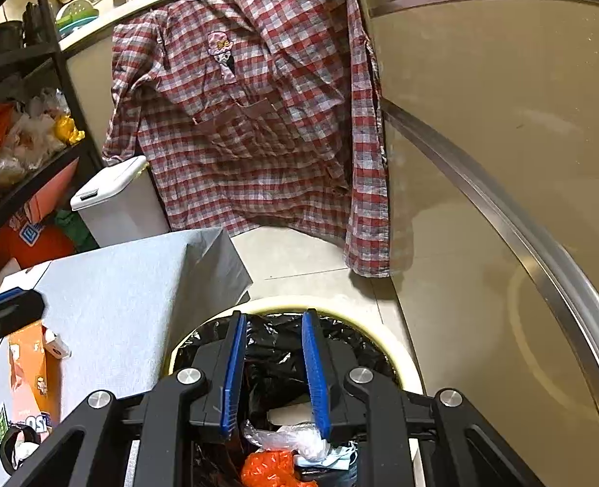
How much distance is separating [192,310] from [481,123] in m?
0.407

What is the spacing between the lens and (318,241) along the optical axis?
89.7 centimetres

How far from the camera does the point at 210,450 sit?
0.291 m

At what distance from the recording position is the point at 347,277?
0.767 m

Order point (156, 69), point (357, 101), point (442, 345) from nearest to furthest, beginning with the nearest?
1. point (442, 345)
2. point (357, 101)
3. point (156, 69)

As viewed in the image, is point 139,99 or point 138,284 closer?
point 138,284

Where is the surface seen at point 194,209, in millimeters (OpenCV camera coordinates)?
(-341, -112, 931)

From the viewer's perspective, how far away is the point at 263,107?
644 millimetres

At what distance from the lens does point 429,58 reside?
0.241 m

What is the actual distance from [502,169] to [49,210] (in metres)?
0.981

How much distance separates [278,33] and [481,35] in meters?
0.419

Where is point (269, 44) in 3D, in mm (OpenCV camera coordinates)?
(-46, -369, 464)

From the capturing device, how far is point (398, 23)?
277 millimetres

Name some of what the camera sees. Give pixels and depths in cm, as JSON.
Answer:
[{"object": "bin", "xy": [408, 366], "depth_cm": 26.3}]

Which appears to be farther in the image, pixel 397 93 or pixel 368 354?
pixel 397 93

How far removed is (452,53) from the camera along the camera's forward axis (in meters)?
0.197

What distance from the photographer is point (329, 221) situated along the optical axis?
32.78 inches

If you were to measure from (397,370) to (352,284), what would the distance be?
479 mm
